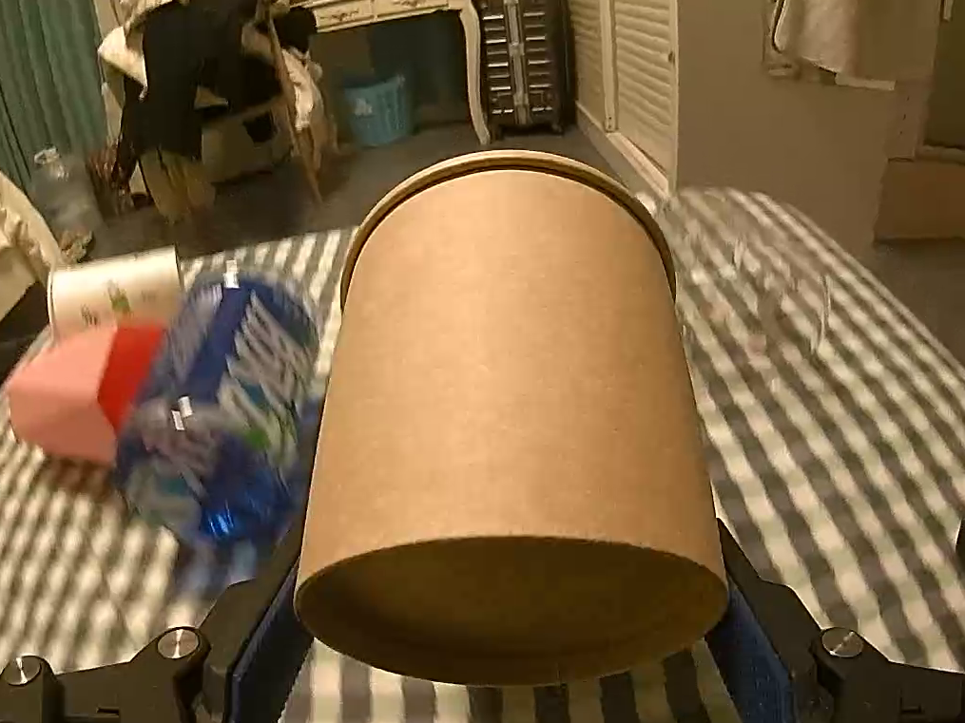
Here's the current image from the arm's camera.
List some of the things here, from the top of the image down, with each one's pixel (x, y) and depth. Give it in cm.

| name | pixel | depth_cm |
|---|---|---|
| blue trash bin | [379, 113] | 227.9 |
| pink box | [70, 399] | 19.7 |
| blue plastic bottle | [208, 451] | 16.7 |

